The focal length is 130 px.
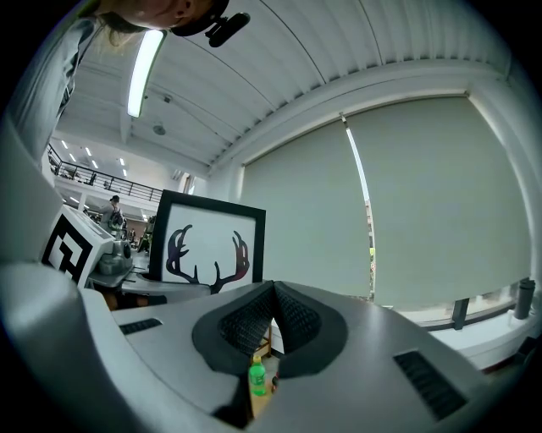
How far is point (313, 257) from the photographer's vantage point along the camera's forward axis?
1260 millimetres

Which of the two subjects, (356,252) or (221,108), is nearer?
(356,252)

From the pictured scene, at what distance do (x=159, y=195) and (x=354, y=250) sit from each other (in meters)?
9.060

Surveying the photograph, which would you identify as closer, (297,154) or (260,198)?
(297,154)

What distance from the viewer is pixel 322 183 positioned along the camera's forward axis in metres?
1.341

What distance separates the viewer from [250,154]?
83.40 inches

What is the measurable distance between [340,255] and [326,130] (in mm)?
1532

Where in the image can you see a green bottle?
[257,376]

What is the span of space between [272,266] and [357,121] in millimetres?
2113

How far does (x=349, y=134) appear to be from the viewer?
1195 mm

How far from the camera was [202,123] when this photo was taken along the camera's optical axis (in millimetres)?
1752

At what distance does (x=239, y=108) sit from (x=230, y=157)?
1014 mm

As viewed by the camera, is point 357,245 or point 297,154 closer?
point 357,245

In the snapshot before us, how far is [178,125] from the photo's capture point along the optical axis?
169.8 cm

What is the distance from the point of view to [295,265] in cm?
137.7

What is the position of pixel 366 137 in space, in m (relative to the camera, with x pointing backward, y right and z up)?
(-1.068, 1.036, 0.883)

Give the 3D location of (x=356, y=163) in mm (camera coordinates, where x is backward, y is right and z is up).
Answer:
(-1118, 882, 561)

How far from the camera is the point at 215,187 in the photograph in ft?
8.725
